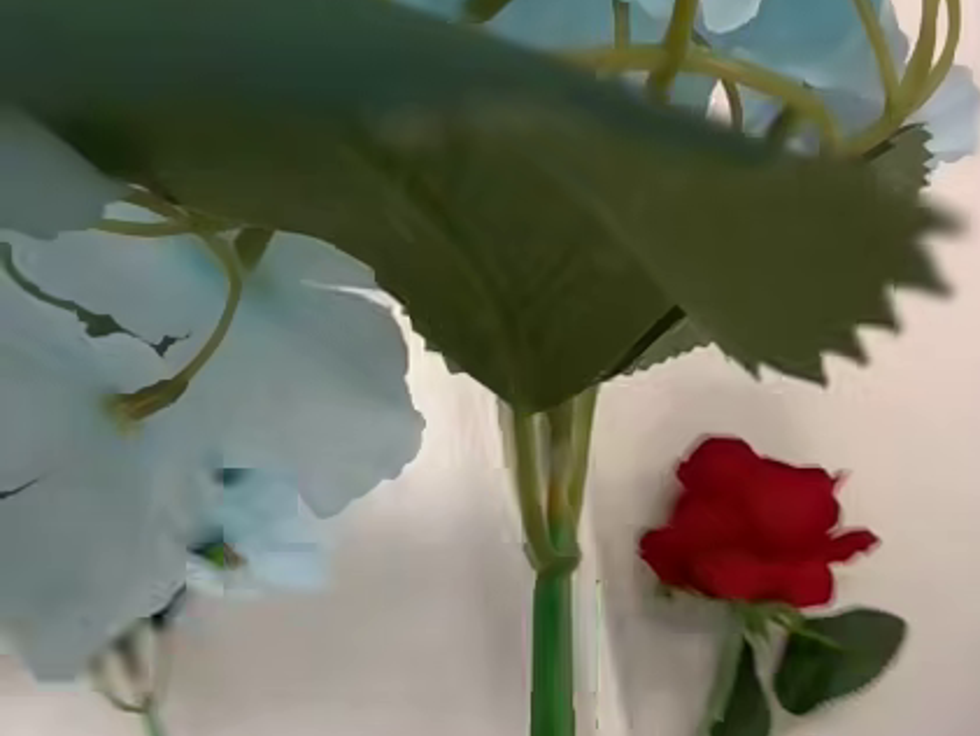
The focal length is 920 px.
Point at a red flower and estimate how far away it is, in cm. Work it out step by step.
Location: (732, 520)
Edges: (675, 502), (841, 562)
Size in pixels = √((841 − 675)² + (562 − 502)²) = 177 px
Actual size ≈ 6.8 cm
Depth = focal length × actual size / size in pixels = 920 × 6.8 / 177 = 35.3 cm
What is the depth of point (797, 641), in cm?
38.7
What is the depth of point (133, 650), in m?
0.33
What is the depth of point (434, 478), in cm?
36.9
